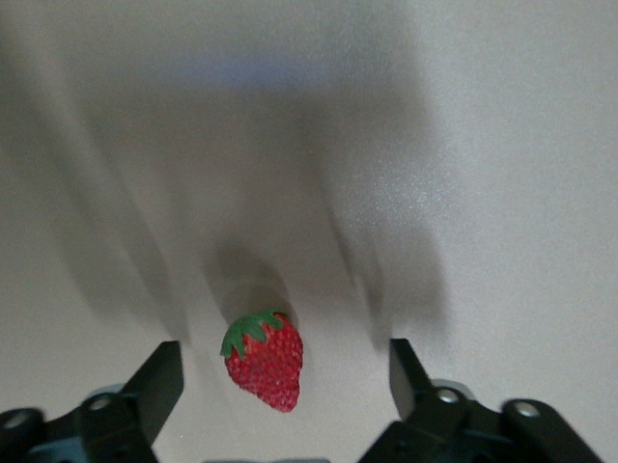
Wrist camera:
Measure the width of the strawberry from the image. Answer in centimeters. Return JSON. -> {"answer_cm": 3.0}
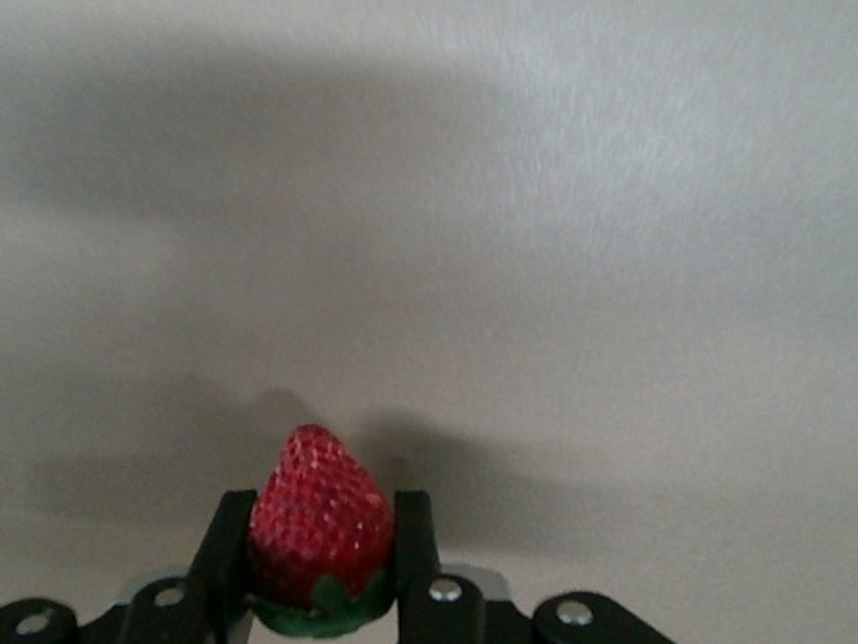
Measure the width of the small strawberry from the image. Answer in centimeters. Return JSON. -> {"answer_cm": 2.7}
